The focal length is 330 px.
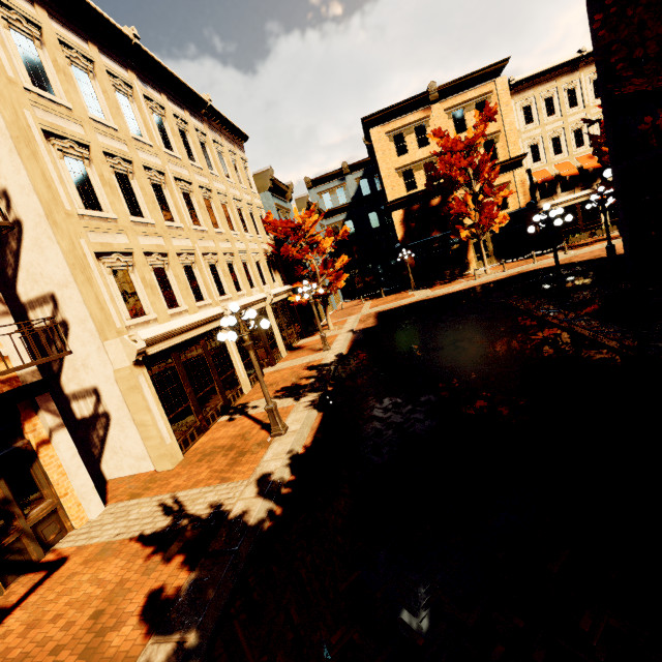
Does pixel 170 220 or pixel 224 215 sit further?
pixel 224 215

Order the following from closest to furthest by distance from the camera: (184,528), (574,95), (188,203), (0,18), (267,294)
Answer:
(184,528) → (0,18) → (188,203) → (267,294) → (574,95)

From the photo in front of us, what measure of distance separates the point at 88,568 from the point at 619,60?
1959cm

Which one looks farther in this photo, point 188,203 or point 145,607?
point 188,203

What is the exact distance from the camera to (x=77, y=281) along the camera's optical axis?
8.20 metres

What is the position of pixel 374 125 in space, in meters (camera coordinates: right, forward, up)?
(3.74, 28.19, 17.49)

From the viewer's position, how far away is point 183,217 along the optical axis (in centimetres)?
1258

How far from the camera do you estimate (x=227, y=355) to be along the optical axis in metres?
13.3

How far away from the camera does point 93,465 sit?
9.59m

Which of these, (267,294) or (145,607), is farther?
(267,294)

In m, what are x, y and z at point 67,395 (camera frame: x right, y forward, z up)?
(-7.29, 9.16, -1.79)

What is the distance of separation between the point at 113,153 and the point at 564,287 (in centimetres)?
1598

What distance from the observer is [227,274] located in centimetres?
1466

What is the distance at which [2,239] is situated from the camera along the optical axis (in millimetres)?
8383

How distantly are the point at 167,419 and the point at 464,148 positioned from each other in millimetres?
25356

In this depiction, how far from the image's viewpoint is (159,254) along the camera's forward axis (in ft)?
35.3

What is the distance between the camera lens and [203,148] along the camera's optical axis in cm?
1614

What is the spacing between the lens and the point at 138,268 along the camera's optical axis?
9805mm

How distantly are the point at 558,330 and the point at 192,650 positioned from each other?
1152 centimetres

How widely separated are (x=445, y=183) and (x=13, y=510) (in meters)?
28.5

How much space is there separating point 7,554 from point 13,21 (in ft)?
39.3

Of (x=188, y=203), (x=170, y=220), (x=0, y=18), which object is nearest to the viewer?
(x=0, y=18)

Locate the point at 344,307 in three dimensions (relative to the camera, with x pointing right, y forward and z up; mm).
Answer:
(1420, 33656, 2366)
